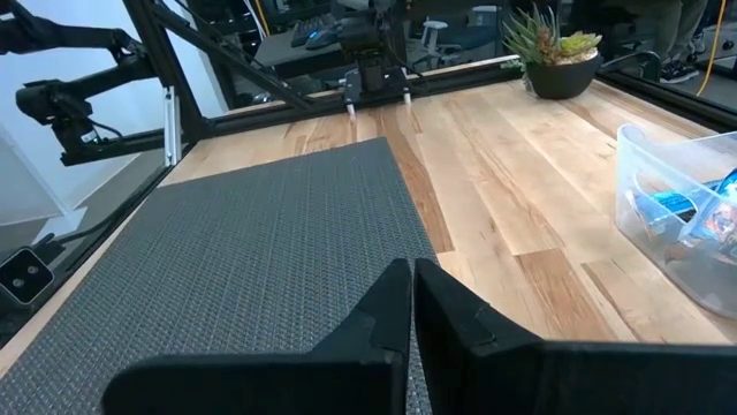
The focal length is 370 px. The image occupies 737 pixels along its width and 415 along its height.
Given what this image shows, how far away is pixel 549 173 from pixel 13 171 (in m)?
3.384

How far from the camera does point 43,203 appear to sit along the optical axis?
104.13 inches

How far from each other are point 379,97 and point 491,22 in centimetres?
305.9

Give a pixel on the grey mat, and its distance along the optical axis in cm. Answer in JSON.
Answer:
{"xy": [366, 256], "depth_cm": 34.2}

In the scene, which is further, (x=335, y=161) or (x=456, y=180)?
(x=335, y=161)

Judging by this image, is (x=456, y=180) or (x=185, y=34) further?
(x=185, y=34)

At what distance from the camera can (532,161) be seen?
42.8 cm

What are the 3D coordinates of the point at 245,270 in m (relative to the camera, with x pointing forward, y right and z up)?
(0.356, -0.124, -0.059)

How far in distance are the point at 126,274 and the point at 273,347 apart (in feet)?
0.728

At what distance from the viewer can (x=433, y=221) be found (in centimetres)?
36.7

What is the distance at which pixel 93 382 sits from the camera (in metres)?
0.274

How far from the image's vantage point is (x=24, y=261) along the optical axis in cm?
35.3

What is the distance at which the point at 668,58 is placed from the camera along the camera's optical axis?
2811mm

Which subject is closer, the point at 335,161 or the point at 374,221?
the point at 374,221

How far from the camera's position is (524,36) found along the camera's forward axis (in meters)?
0.563

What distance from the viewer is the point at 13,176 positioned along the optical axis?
8.252 ft

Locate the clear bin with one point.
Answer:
[675, 225]

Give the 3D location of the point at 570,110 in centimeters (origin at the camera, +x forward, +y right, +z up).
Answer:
(53.2, 28.2, 14.3)

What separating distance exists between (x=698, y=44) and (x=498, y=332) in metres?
4.088
